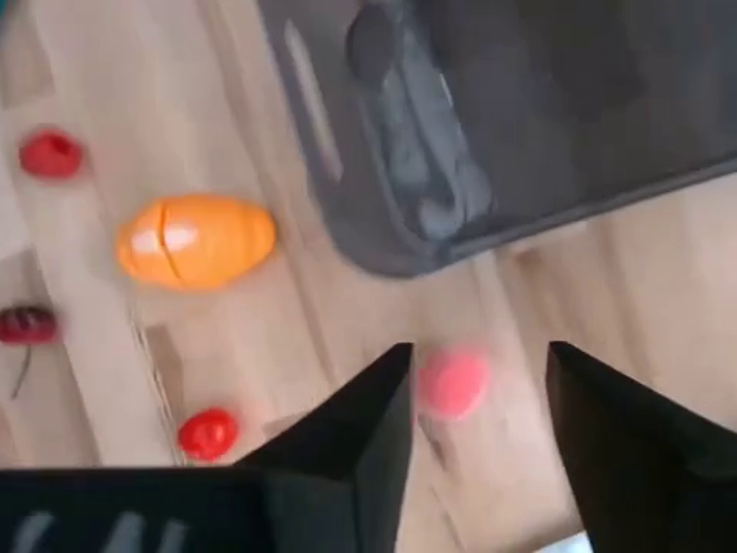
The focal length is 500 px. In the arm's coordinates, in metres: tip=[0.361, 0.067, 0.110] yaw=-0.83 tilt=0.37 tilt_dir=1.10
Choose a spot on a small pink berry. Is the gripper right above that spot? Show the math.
Small pink berry: at (453, 381)
Spot straight below the gripper: (498, 314)
Error right in the image ≈ -0.021 m
Error up in the image ≈ -0.031 m
Image right, in the arm's axes = (cos(yaw), sin(yaw)) = (cos(-0.83), sin(-0.83)) = (0.675, -0.738)
Image up, in the arm's axes = (-sin(yaw), cos(yaw)) = (0.738, 0.675)
Move = error right * image right + error up * image up = -0.021 * (0.675, -0.738) + (-0.031) * (0.738, 0.675) = (-0.037, -0.005) m
Target = tip + move = (0.361, 0.067) + (-0.037, -0.005) = (0.324, 0.062) m
Length of the move = sqrt((-0.037)^2 + (-0.005)^2) = 0.037 m
Lined up (within 0.02 m)? 0.037 >= 0.02, so no
